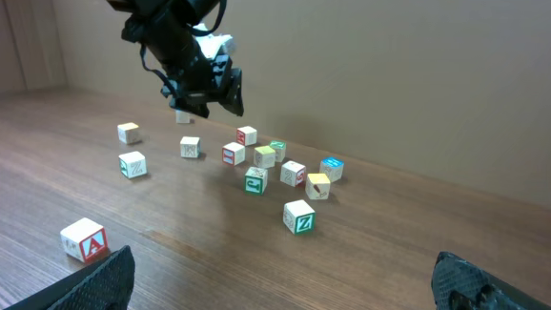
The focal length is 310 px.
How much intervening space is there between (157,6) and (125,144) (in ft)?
1.10

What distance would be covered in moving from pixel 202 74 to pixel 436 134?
1.378 ft

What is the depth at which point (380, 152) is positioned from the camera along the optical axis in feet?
2.00

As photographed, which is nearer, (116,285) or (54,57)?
(116,285)

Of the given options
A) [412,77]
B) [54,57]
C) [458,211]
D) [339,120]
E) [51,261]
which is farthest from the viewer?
[54,57]

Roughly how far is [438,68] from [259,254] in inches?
16.72

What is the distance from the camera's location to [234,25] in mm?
657

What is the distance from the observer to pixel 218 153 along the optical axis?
0.60 metres

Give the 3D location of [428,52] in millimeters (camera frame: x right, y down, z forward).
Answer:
(260, -173, 514)

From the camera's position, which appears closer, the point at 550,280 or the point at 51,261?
the point at 51,261

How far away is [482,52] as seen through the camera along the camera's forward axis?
1.574ft

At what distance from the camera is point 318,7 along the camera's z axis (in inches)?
22.33

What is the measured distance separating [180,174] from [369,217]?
308 millimetres

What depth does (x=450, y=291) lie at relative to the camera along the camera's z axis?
0.08 meters

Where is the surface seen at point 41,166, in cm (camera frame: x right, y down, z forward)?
(-37.8, 1.8, 50.6)

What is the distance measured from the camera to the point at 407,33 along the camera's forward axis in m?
0.52

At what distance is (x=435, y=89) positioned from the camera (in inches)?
20.79

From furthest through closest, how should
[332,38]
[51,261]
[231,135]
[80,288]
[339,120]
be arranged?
[231,135] → [339,120] → [332,38] → [51,261] → [80,288]

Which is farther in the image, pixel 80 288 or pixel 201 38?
pixel 201 38

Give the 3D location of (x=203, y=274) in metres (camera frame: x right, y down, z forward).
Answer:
(-0.076, 0.126, 0.329)

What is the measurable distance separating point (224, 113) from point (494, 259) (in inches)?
23.29

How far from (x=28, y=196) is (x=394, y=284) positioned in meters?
0.48

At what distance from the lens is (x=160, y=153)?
0.58 meters
